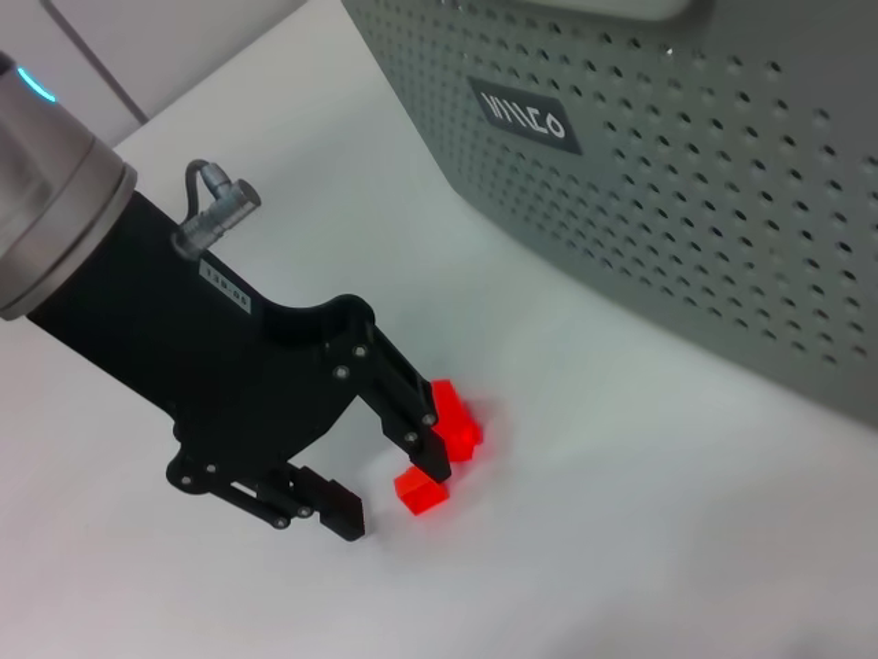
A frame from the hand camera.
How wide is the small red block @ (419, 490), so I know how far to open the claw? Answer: 1.4 cm
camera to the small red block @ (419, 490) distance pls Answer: 31.2 cm
